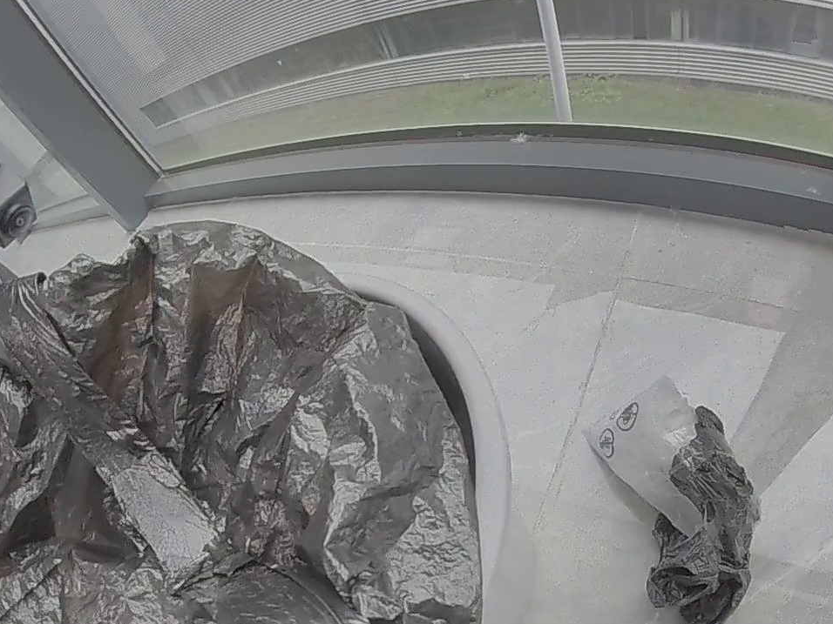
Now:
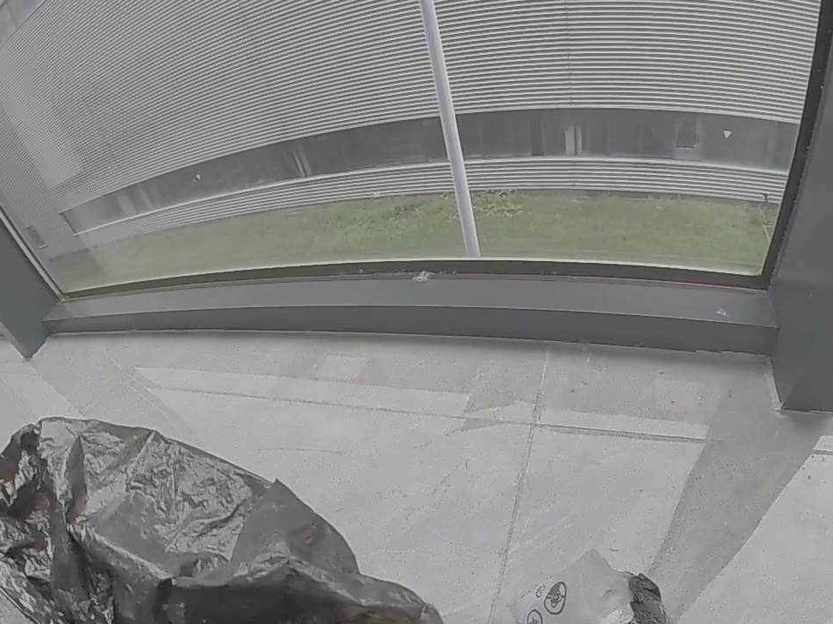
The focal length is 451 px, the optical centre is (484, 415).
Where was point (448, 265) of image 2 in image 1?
[545, 128]
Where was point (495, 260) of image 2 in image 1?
[592, 125]
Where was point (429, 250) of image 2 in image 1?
[525, 116]
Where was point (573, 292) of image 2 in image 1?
[667, 159]
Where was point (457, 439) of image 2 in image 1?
[547, 285]
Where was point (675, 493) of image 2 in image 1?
[748, 351]
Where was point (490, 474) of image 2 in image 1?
[576, 316]
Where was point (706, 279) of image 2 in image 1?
[799, 159]
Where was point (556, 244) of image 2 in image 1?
[653, 113]
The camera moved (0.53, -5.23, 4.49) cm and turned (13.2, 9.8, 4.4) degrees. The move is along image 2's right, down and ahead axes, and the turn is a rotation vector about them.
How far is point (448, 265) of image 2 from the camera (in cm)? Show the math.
Match in image 1: (545, 128)
Lens distortion: too large to triangulate
Estimated depth ≈ 56.2 cm
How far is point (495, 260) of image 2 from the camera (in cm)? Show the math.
Match in image 1: (592, 125)
Lens distortion: too large to triangulate
Estimated depth ≈ 54.3 cm
